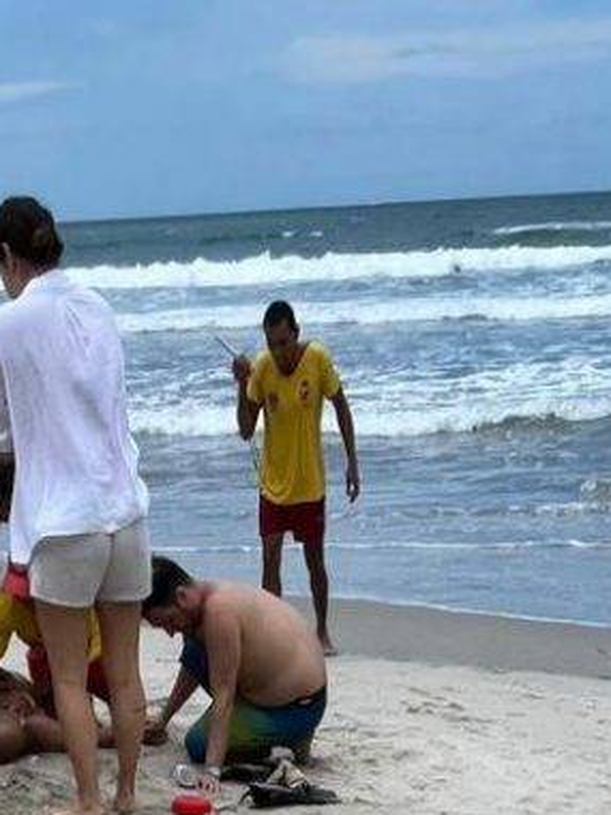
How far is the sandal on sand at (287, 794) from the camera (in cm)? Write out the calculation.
Edge pixels: (245, 796), (337, 795)
Physical span ≈ 26.9 cm
Span in the image = √((337 − 245)² + (796 − 795)²) = 92 px
Focal length ≈ 1740 px
Distance from the camera = focal length × physical span ÷ span in the image = 1740 × 26.9 ÷ 92 = 508.8 cm
